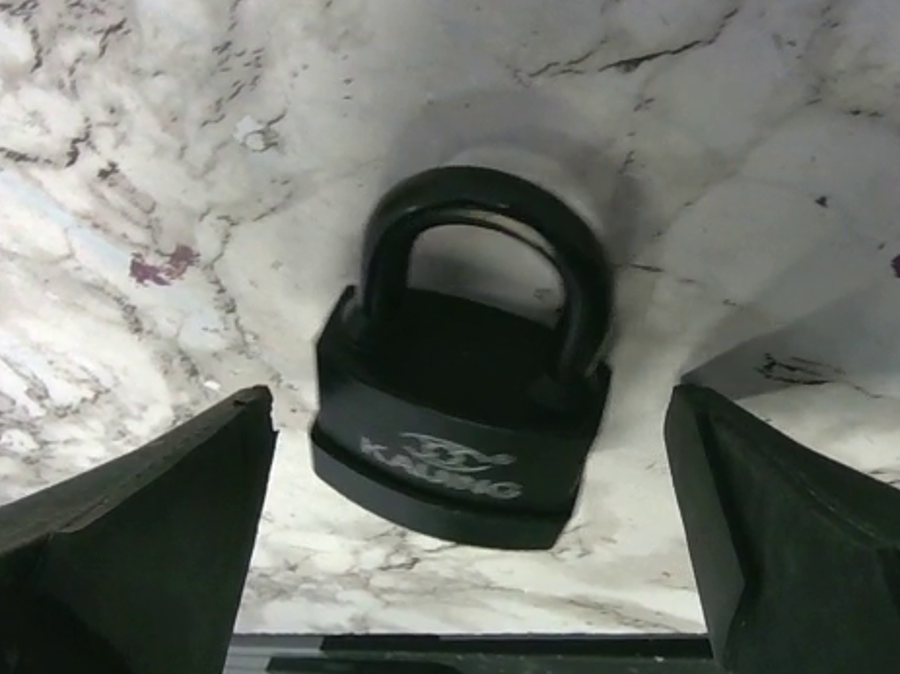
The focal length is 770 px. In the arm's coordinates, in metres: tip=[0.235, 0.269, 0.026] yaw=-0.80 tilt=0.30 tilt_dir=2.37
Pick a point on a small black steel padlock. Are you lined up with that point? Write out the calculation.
Small black steel padlock: at (455, 426)
Spot straight below the gripper: (477, 406)
Gap right in the image ~ 0.001 m
Gap up in the image ~ 0.013 m, after correcting for the viewing angle (in raw pixels, the point is below the landing spot)
Image right, in the arm's axes = (cos(yaw), sin(yaw)) = (cos(-0.80), sin(-0.80)) = (0.697, -0.717)
Image up, in the arm's axes = (-sin(yaw), cos(yaw)) = (0.717, 0.697)
Move = gap right * image right + gap up * image up = 0.001 * (0.697, -0.717) + 0.013 * (0.717, 0.697) = (0.010, 0.008) m
Goal = tip + move = (0.235, 0.269) + (0.010, 0.008) = (0.245, 0.277) m
Length of the move = sqrt(0.010**2 + 0.008**2) = 0.013 m
Lined up (within 0.02 m)? 0.013 < 0.02, so yes
